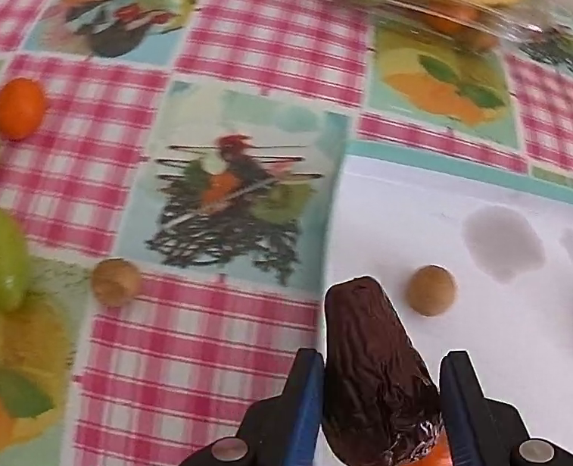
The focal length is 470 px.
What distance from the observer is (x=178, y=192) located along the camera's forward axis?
0.817ft

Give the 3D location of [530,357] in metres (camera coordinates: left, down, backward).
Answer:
(-0.139, 0.073, -0.234)

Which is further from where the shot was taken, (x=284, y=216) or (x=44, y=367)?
(x=284, y=216)

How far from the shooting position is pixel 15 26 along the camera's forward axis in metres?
0.273

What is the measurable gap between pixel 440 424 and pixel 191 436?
13.4cm

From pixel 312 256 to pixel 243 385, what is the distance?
76mm

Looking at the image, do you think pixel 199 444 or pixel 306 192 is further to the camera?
pixel 306 192

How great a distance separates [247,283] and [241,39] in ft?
0.537

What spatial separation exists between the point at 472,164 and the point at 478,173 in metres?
0.010

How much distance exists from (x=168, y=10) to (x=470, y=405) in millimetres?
310

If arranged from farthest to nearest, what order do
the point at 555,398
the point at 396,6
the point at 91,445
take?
the point at 396,6 > the point at 555,398 > the point at 91,445

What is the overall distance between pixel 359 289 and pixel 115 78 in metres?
0.223

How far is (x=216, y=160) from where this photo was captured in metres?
0.259

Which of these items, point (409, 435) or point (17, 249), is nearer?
point (409, 435)

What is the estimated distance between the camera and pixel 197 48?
0.934 ft

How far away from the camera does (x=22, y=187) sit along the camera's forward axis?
0.773 ft

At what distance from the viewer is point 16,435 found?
0.185m

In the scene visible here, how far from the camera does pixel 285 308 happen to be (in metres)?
0.232

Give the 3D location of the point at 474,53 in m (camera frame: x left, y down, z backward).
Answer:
(-0.146, -0.147, -0.332)

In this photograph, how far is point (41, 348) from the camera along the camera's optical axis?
0.205 m

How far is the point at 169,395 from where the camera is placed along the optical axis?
0.207 metres

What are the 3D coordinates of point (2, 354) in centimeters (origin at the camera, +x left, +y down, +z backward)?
(14.8, 5.9, -19.9)

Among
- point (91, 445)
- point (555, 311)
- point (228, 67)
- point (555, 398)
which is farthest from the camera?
point (228, 67)
